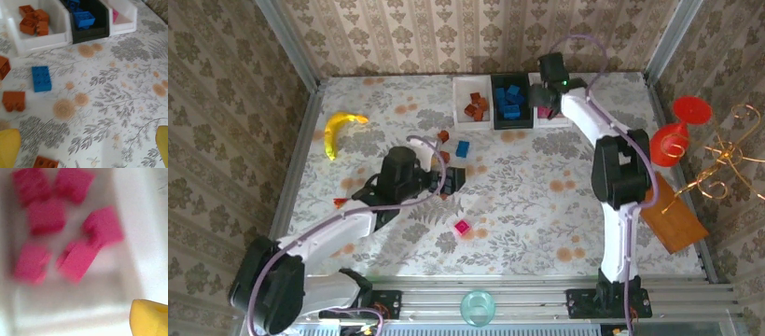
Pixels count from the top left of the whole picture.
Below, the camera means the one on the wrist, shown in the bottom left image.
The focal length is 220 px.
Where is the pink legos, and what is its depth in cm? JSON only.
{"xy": [47, 214], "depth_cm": 18.7}
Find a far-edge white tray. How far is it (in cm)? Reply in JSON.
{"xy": [140, 233], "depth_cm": 15.8}
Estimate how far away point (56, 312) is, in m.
0.199
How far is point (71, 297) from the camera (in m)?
0.203
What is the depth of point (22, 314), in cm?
19.7
